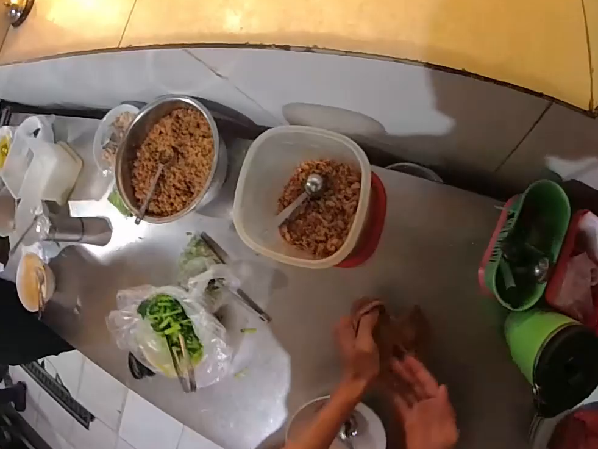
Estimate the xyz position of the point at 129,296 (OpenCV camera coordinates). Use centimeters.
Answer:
(-33.2, 14.6, 68.4)

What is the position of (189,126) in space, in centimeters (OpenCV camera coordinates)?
(-19.7, -18.2, 65.5)

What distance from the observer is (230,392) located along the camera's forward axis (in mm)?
659

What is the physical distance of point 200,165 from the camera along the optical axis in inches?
25.36

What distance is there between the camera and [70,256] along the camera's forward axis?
2.791 ft

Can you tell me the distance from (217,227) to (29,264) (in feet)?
1.970

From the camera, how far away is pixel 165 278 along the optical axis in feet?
2.375

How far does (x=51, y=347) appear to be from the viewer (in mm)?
2051

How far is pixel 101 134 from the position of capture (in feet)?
2.430

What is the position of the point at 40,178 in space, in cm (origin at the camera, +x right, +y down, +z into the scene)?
(-66.0, -12.4, 80.1)

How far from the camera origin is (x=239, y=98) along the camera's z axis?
598 millimetres

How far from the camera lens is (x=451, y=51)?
29.4 cm

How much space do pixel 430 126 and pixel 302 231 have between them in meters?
0.254

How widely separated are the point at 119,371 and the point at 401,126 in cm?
79.1

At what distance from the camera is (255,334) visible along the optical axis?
666 mm
